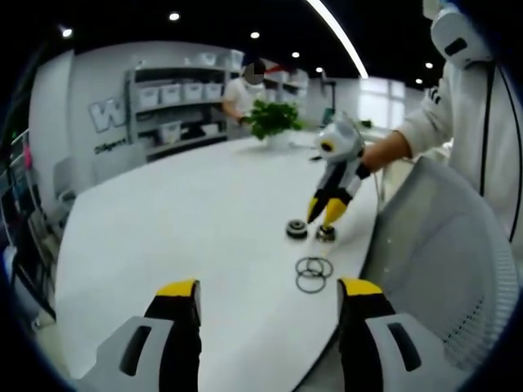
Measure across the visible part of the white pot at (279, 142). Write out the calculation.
True size: about 12.9 cm
Edge pixels: (267, 140), (289, 140)
Size in the image = 289 - 267 = 22 px
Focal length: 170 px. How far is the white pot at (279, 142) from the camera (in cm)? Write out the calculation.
Distance from the camera = focal length * true size / size in the image = 170 * 12.9 / 22 = 99.7 cm
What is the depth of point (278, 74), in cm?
303.2
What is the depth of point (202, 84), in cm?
188.3
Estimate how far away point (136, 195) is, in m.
0.500
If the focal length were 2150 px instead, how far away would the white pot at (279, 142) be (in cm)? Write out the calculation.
Distance from the camera = focal length * true size / size in the image = 2150 * 12.9 / 22 = 1260.7 cm
